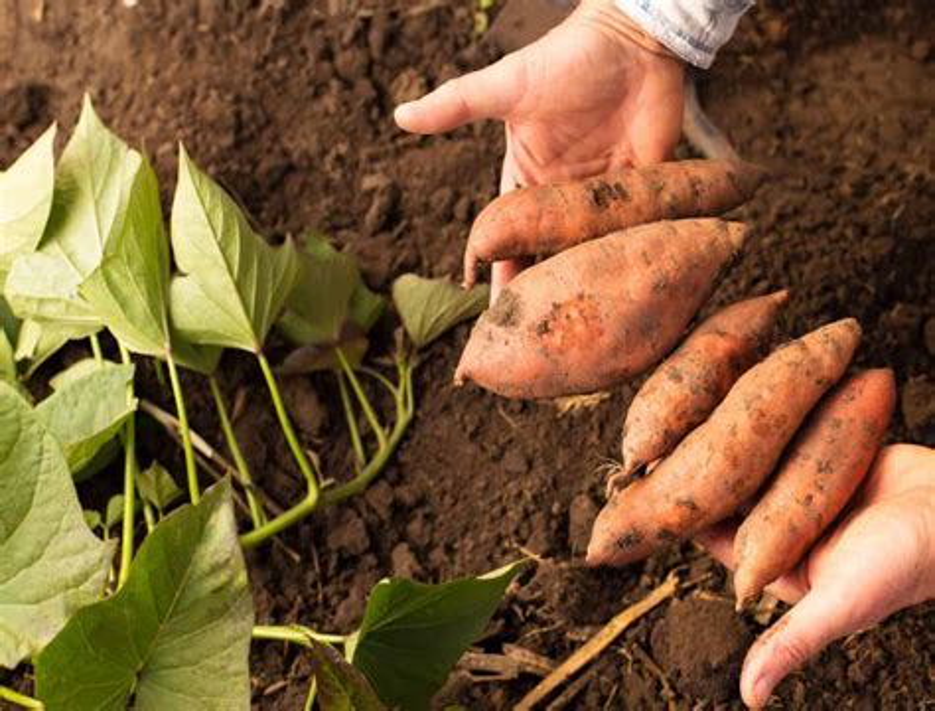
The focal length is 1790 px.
(1) So how far is the sweet potato at (602, 208) from the green leaf at (223, 267)?
Solution: 7.4 in
(2) Work out how far the green leaf at (223, 267) is from the camera's viewpoint.
Solution: 34.4 in
(3) Is the surface at (890, 555) more in the foreground than the surface at (507, 230)?
Solution: Yes
(4) How far is the plant stem at (129, 486) from me, looking through this camera?
Solution: 34.3 in
